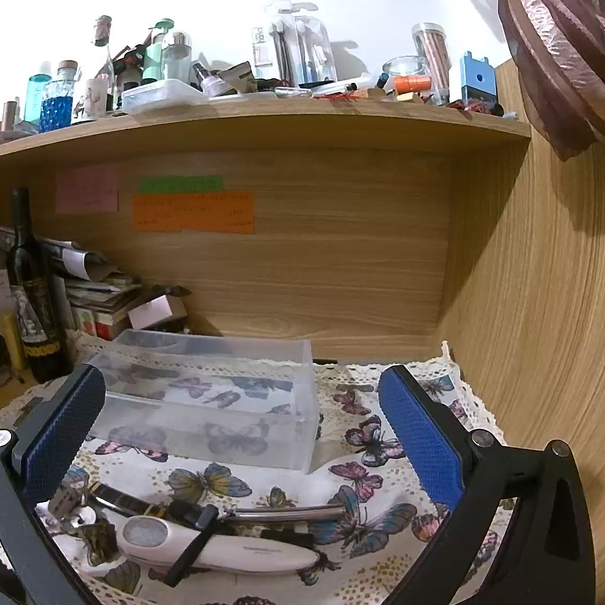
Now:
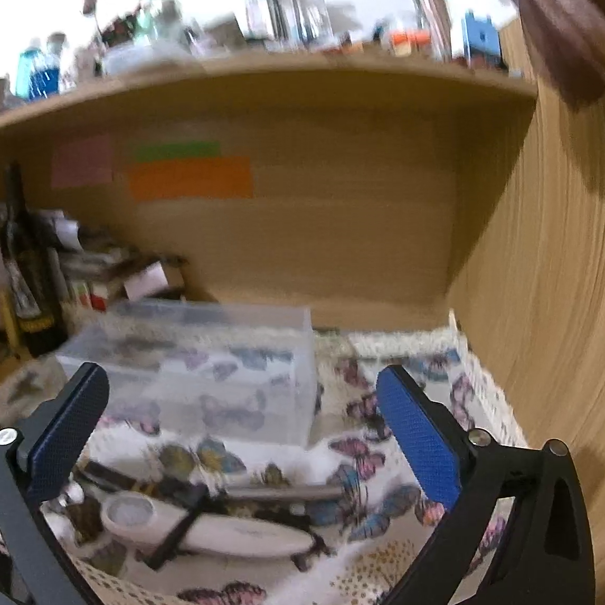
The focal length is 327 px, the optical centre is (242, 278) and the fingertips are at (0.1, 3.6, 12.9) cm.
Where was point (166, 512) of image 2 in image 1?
[179, 533]
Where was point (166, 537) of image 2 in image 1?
[179, 556]
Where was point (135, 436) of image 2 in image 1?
[144, 462]
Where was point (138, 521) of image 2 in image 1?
[151, 542]
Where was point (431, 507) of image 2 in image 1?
[427, 523]
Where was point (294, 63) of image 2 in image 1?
[301, 108]
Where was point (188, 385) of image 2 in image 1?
[192, 413]
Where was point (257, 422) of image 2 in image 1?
[260, 449]
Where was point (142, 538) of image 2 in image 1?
[156, 558]
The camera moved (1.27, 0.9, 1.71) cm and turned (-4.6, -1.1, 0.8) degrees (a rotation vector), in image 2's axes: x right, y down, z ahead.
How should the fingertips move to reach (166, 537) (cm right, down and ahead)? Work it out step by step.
Same point in image 1: (179, 556)
Lens distortion: too large to triangulate
Depth by eye ≈ 16.0 cm
Right of the camera ≈ -5.0 cm
Down from the camera ≈ 17.0 cm
From the fingertips = (right, down, depth) - fingertips = (-5.0, 17.0, 16.0) - (0.1, 3.6, 12.9) = (-5.1, 13.4, 3.1) cm
Would closing now pinch that exact spot? no
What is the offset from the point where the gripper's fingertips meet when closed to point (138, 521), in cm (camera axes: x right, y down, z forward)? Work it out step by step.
Same point in image 1: (151, 542)
Lens distortion: too large to triangulate
Depth by eye ≈ 16.9 cm
Right of the camera ≈ -7.1 cm
Down from the camera ≈ 16.7 cm
From the fingertips = (right, down, depth) - fingertips = (-7.1, 16.7, 16.9) - (0.1, 3.6, 12.9) = (-7.2, 13.1, 4.0) cm
Would closing now pinch that exact spot? no
